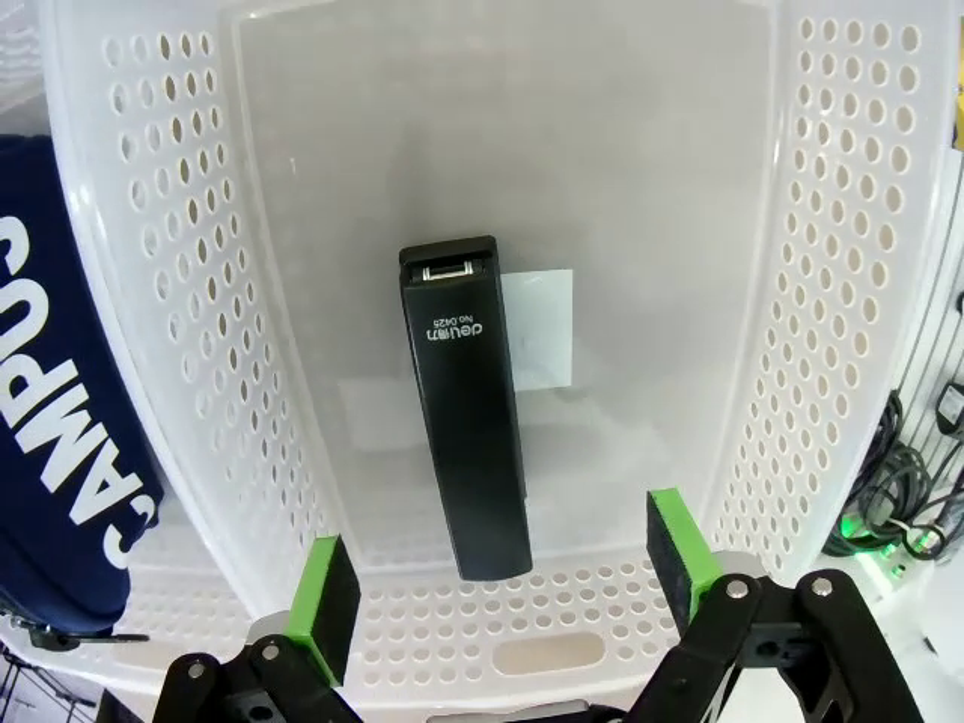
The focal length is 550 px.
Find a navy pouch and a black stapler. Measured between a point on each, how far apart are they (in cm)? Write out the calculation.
Navy pouch: at (61, 454), depth ≈ 16.0 cm
Black stapler: at (464, 411), depth ≈ 16.6 cm
Gap across the image ≈ 15.4 cm
Depth gap = 16.6 − 16.0 = 0.6 cm
Distance = √(gap across the image² + depth gap²) = √(15.4² + 0.6²) = 15.4 cm
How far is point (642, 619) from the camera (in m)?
0.24
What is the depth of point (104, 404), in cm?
18.2
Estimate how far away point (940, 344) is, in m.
0.39
